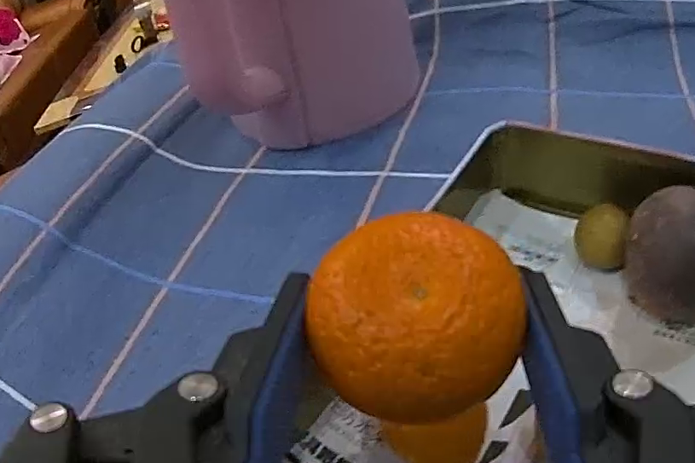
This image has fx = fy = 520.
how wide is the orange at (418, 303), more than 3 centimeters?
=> yes
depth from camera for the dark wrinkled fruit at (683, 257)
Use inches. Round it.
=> The dark wrinkled fruit at (683, 257) sits about 6 inches away.
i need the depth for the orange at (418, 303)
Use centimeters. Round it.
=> The depth is 9 centimeters.
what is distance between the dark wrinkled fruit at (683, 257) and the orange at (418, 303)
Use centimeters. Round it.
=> I'd say 11 centimeters.
